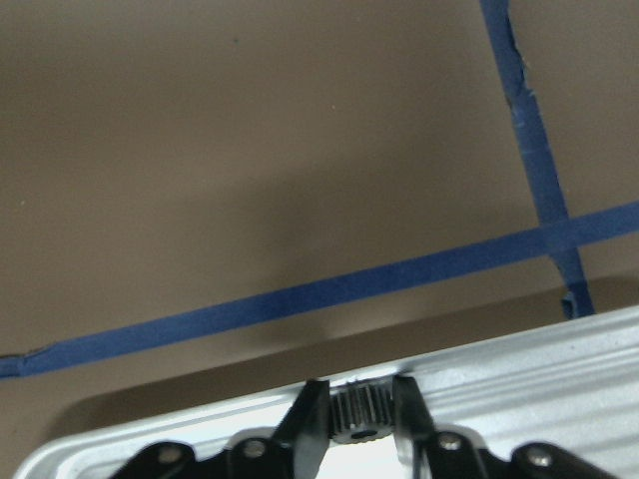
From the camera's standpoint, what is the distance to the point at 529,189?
165mm

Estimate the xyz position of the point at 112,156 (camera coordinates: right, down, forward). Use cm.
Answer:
(-8.1, -3.2, 17.9)

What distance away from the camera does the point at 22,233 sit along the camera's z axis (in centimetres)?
18.1

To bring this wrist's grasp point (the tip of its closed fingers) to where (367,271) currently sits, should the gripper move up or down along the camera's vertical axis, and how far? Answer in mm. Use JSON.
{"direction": "up", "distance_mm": 46}

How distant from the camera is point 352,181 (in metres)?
0.170

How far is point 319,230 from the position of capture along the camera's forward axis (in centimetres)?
17.1

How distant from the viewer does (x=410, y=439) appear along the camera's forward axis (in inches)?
4.41

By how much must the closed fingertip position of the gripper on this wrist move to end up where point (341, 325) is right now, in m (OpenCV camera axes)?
(-0.004, -0.026, 0.008)

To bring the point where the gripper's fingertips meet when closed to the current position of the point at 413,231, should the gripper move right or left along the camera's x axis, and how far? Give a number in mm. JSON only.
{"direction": "right", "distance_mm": 21}

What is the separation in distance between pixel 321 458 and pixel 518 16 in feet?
0.530

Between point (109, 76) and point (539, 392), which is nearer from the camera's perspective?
point (539, 392)

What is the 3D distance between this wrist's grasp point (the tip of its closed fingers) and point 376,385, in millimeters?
14

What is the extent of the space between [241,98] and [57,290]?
0.336 ft

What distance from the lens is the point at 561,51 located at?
0.166m

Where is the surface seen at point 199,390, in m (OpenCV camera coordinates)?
(-0.045, 0.056, 0.172)

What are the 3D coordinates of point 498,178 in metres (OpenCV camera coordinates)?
(0.063, -0.022, 0.166)

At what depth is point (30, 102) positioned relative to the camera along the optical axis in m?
0.183

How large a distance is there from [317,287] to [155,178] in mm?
75

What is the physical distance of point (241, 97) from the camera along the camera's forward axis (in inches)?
6.92

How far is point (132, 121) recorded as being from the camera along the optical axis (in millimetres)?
179

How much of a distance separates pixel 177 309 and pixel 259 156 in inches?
2.57

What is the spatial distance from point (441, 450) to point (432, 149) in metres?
0.104

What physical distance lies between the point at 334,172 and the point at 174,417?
105 mm
